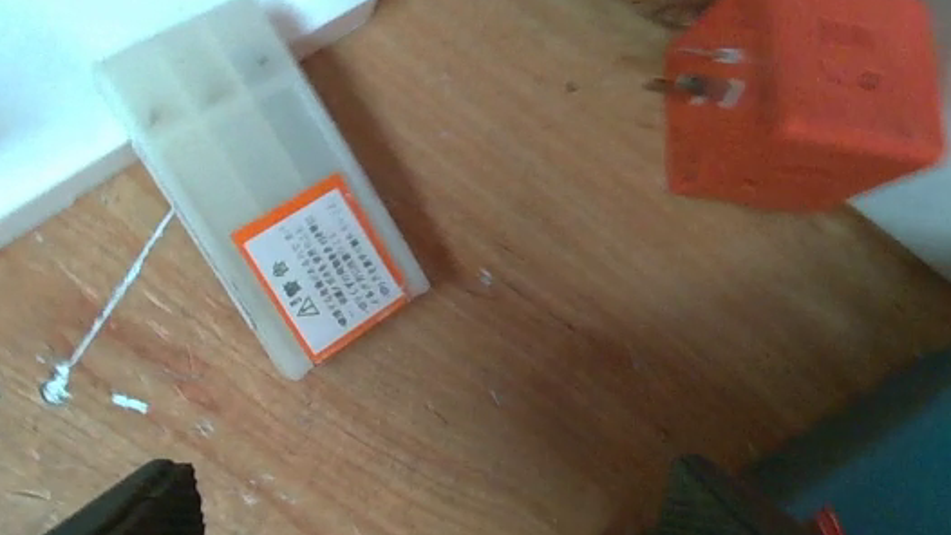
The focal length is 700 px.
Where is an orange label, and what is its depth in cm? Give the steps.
Pixel: (324, 268)
Opposite edges: (286, 205), (361, 331)
Size in pixels = √((361 − 286)² + (331 − 205)²) = 147 px
Real size ≈ 4.0 cm
Depth = focal length × real size / size in pixels = 700 × 4.0 / 147 = 19.0 cm
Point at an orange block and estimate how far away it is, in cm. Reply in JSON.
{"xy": [801, 93], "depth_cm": 19.9}
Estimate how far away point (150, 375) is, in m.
0.193
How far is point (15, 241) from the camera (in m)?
0.193
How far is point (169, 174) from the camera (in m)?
0.179
